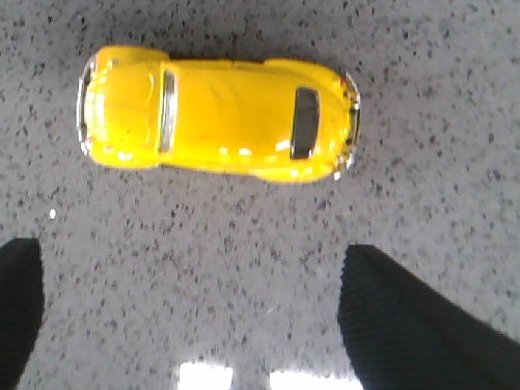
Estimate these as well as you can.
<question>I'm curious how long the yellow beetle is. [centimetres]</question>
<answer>approx. 11.1 cm</answer>
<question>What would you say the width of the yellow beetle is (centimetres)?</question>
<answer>approx. 4.1 cm</answer>
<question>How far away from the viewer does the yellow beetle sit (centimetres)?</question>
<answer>approx. 18.1 cm</answer>
